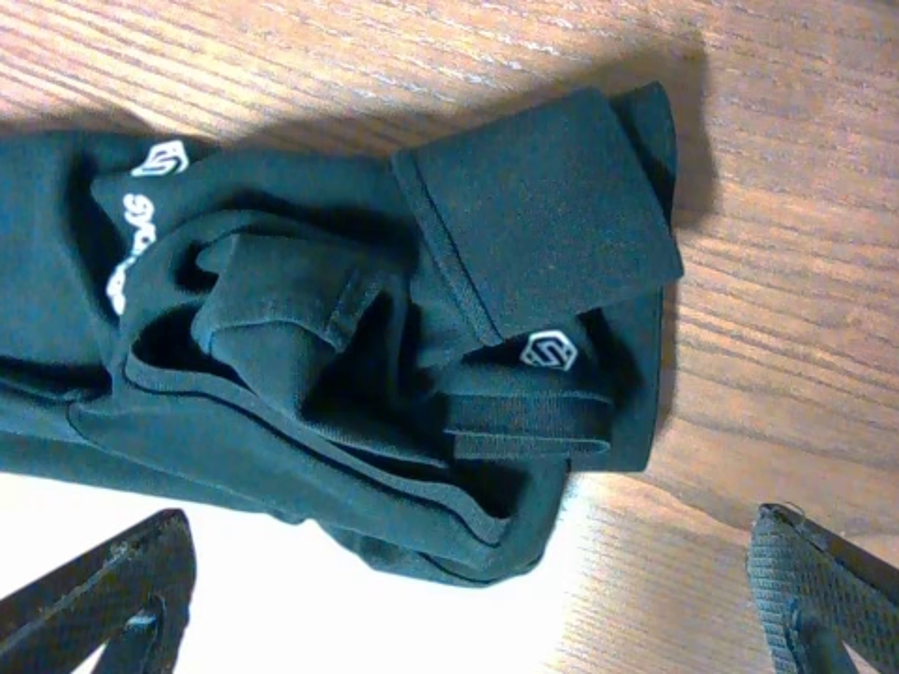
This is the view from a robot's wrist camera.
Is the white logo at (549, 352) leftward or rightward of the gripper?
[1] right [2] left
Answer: [1]
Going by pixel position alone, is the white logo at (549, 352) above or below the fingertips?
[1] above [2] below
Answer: [1]
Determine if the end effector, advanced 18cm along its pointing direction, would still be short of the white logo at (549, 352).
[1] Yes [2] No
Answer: [2]
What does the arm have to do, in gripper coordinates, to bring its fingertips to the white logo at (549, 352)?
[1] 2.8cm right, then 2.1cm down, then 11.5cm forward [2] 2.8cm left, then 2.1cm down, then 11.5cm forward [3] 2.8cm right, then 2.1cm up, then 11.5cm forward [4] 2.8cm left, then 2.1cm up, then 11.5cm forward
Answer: [1]
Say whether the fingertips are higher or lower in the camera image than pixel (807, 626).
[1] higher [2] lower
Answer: [1]
